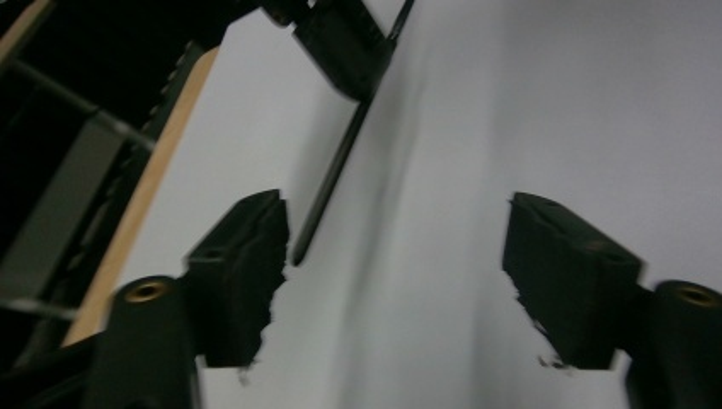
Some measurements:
Q: I'm wondering how far the point at (445, 176) is from the point at (104, 120).
[A] 41.3 cm [B] 169.8 cm [C] 66.1 cm [D] 106.0 cm
A: [B]
Q: Of the point at (104, 120) and the point at (484, 144), which lies nearer to the camera?
[A] the point at (484, 144) [B] the point at (104, 120)
A: [A]
Q: How much farther than the point at (590, 311) is the point at (445, 36) from the camera?
[A] 23.1 cm [B] 7.8 cm [C] 11.2 cm [D] 16.1 cm
A: [A]
